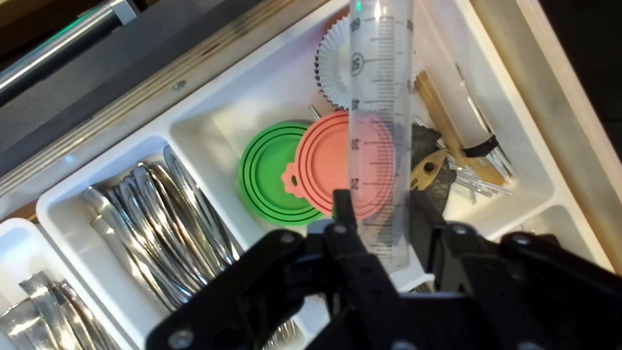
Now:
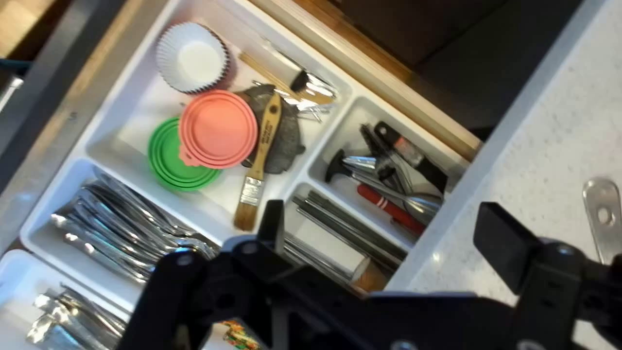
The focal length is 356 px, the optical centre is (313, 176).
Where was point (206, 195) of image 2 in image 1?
hidden
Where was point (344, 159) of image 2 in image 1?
hidden
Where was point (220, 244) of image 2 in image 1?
hidden
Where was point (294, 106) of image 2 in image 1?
[453, 171]
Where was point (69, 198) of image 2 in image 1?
[118, 172]
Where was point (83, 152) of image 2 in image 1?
[166, 128]
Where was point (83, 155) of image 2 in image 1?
[164, 131]
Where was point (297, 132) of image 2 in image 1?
[441, 205]
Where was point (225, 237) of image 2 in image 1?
hidden
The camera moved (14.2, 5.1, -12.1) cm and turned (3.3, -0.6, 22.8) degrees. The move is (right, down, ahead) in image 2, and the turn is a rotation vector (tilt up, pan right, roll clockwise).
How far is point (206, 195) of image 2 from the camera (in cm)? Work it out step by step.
In image 1: hidden, so can't triangulate
Depth by eye ≈ 44.4 cm
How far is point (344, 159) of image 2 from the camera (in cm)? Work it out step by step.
In image 1: hidden, so can't triangulate
Depth by eye ≈ 43.4 cm
